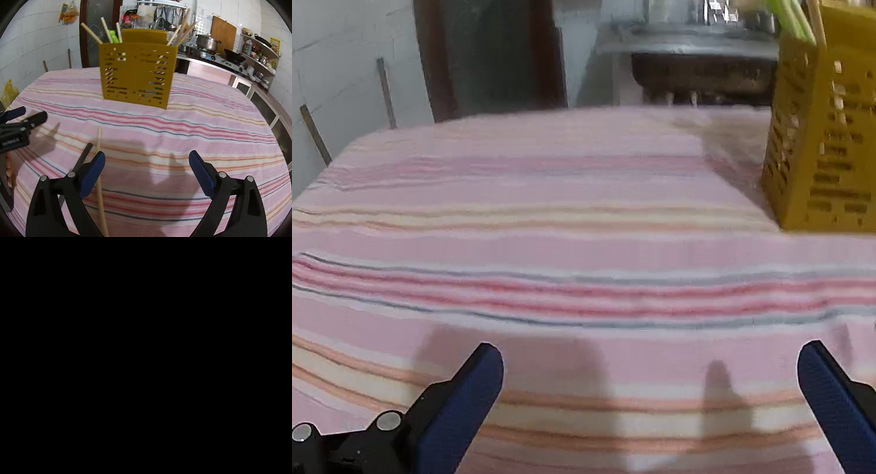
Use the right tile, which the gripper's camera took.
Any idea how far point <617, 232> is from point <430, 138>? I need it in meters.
0.284
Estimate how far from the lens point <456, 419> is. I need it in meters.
0.081
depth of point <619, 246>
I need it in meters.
0.220
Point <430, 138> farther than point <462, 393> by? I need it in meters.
0.303
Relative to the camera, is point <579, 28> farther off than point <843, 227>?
Yes.
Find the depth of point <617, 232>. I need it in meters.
0.230
